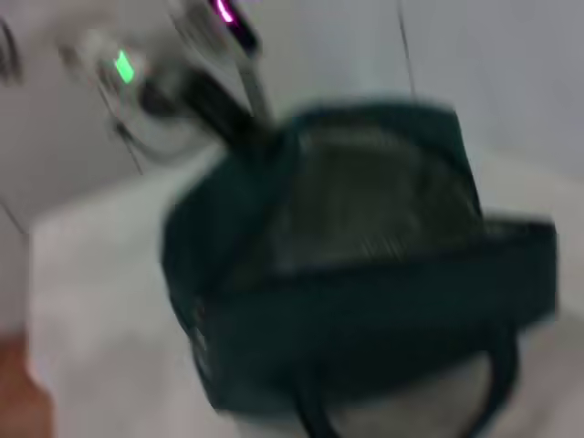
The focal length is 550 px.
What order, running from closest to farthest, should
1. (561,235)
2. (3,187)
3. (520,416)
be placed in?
(520,416) < (561,235) < (3,187)

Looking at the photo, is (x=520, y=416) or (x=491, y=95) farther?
(x=491, y=95)

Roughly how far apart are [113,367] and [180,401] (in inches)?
4.06

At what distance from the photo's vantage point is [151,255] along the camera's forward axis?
0.74 metres

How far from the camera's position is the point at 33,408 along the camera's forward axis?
163.5 cm

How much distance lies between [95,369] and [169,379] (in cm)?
9.2

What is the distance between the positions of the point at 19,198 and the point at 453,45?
1348 mm

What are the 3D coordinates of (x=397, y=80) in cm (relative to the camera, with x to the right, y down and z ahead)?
(15.3, -21.8, 85.9)

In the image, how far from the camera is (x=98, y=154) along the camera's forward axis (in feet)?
5.34

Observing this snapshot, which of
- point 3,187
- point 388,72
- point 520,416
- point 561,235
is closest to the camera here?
point 520,416

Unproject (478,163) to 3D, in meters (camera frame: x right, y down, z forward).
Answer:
(0.239, -0.076, 0.737)

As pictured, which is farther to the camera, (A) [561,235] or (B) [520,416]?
(A) [561,235]

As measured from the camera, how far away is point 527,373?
0.44 metres

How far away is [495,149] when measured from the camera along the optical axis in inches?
28.95

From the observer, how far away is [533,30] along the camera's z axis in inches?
23.16

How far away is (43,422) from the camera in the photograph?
157.6cm

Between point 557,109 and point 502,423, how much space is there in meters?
0.37

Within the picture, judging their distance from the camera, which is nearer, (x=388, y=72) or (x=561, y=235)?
(x=561, y=235)

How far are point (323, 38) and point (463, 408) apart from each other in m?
0.76

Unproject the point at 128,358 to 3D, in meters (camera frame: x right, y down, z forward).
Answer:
(-0.173, 0.139, 0.566)

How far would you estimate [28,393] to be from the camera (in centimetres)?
169.7

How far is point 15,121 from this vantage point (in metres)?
1.51

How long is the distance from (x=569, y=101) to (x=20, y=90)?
1.38m
